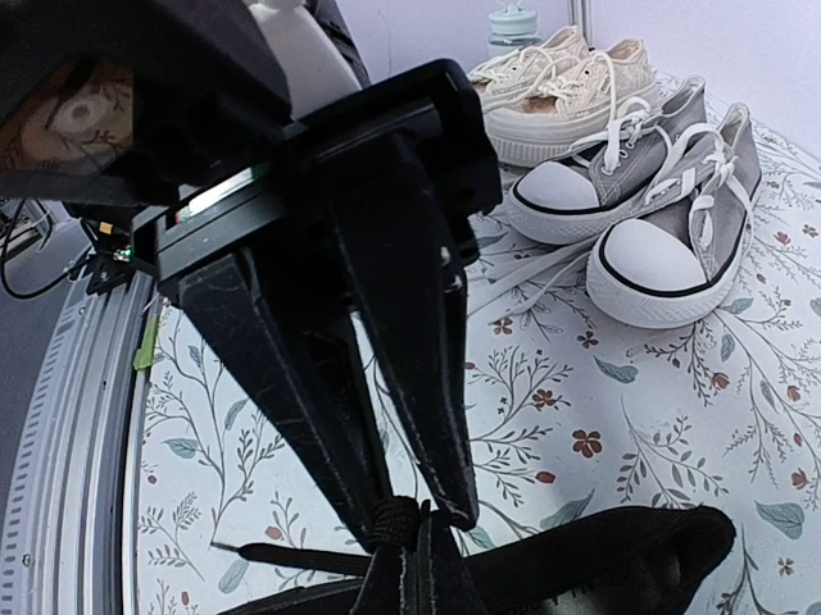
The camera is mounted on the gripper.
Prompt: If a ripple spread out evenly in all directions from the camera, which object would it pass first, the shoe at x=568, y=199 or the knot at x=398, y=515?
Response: the knot

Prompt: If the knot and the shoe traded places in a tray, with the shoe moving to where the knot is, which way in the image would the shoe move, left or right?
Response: left

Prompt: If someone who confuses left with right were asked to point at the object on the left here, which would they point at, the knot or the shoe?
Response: the shoe

